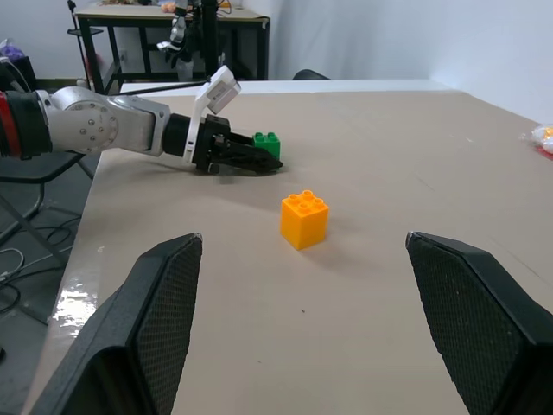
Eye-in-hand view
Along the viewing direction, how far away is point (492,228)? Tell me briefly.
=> Looking through the camera, point (492,228) is about 0.350 m away.
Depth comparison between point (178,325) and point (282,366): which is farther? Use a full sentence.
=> Between point (178,325) and point (282,366), the one lying at greater depth is point (282,366).
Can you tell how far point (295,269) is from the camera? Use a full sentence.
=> As far as I can tell, point (295,269) is 0.284 m from the camera.
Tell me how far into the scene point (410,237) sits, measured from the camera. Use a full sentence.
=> Seen from the camera, point (410,237) lies at a depth of 0.099 m.
